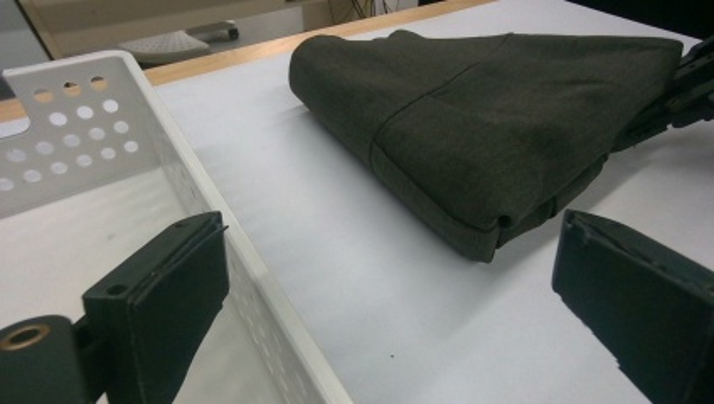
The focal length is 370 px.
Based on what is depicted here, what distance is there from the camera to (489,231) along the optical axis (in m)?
0.186

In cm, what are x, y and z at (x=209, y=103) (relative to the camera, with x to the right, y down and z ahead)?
(-14.0, -9.4, 34.6)

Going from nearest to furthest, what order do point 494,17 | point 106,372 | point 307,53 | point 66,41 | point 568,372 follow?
point 106,372
point 568,372
point 307,53
point 494,17
point 66,41

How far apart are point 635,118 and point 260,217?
0.908 ft

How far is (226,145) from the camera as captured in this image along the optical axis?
0.979ft

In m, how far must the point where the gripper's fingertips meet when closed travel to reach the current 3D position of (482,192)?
0.089

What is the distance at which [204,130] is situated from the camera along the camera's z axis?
31.4cm

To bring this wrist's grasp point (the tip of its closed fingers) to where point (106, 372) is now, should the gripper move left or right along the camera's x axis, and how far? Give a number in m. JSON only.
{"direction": "left", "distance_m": 0.051}

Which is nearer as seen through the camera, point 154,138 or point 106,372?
point 106,372

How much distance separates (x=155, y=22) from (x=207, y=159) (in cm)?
128.6

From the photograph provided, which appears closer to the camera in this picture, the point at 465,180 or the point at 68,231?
the point at 465,180

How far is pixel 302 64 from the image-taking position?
28.8cm

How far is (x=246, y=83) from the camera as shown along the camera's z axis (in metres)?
0.375

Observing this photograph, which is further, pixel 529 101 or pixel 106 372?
pixel 529 101

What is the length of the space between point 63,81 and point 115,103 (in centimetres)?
2.9

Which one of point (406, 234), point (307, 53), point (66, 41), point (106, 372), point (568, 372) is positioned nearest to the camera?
point (106, 372)

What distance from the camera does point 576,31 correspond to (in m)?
0.476

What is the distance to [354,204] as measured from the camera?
0.819ft

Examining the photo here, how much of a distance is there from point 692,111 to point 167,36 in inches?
81.70

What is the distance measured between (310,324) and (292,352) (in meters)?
0.093

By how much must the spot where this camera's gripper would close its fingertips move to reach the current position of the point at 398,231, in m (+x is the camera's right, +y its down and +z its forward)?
(0.017, 0.011, 0.119)

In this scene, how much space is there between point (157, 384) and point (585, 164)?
23.1 centimetres

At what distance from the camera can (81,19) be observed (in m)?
1.141

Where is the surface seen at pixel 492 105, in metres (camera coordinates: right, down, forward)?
(0.091, -0.065, 0.245)

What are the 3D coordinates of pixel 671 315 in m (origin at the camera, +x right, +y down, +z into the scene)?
(0.054, 0.020, 0.063)

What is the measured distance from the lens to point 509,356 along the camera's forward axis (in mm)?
176

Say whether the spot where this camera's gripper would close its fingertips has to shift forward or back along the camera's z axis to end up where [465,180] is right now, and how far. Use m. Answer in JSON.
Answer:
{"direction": "forward", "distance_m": 0.076}
